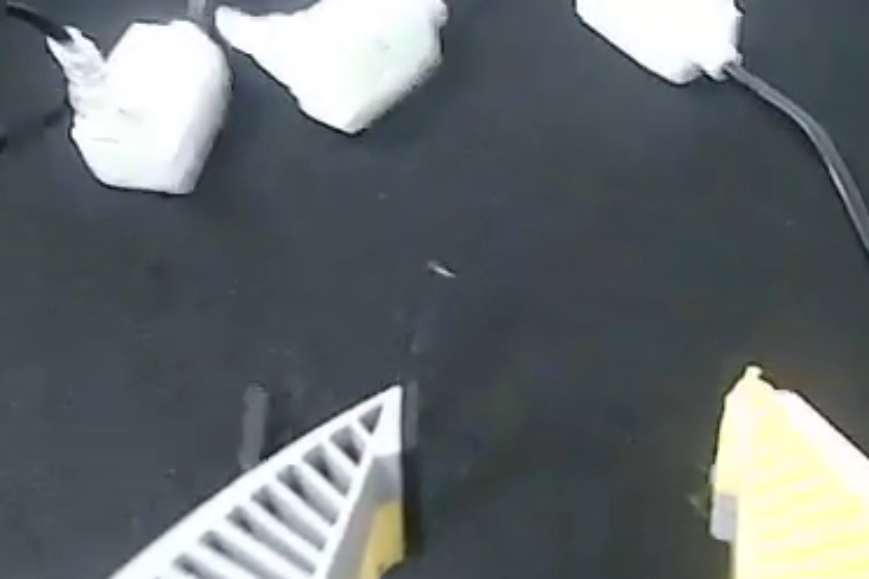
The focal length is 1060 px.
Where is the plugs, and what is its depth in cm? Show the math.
Location: (148, 106)
Edges: (129, 189), (132, 23)
Apparent span = √((132 − 129)² + (189 − 23)²) = 166 px
Physical span ≈ 5.4 cm
Distance = focal length × physical span ÷ apparent span = 1060 × 5.4 ÷ 166 = 34.5 cm
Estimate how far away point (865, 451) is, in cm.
25.9
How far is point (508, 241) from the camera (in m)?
0.305
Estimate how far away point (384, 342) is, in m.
0.285
